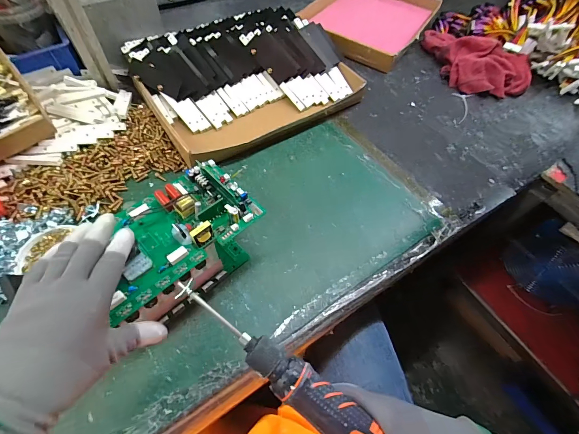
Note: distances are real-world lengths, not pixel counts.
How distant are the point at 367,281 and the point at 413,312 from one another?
2.811 ft

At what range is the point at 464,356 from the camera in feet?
3.631

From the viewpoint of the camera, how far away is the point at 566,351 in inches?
33.31

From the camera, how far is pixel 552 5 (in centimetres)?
69.7

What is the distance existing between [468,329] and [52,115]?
137.6 centimetres

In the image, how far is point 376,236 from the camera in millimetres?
488

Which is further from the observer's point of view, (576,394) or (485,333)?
(485,333)

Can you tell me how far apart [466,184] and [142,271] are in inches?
21.79

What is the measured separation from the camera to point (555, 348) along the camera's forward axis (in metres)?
0.863

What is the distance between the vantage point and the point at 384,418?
28.1 cm

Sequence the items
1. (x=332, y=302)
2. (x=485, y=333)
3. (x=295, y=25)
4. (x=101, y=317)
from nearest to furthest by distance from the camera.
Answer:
(x=101, y=317) → (x=332, y=302) → (x=295, y=25) → (x=485, y=333)

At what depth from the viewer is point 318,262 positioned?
464 millimetres

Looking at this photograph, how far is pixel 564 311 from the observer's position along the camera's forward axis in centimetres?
81.1

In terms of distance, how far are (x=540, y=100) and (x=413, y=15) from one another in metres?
0.446

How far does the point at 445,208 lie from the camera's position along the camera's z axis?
1.722 ft

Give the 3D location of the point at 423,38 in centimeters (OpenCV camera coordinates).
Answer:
(37.0, -49.5, 82.4)

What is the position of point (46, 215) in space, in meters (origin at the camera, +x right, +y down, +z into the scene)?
(-0.377, -0.002, 0.461)

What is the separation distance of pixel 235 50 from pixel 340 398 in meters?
0.666

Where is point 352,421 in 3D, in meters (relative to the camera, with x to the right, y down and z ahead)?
(0.057, 0.186, 0.270)

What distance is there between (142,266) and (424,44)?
886 mm

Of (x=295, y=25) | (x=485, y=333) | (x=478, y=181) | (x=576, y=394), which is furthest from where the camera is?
(x=485, y=333)

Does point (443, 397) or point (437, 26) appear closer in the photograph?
point (437, 26)
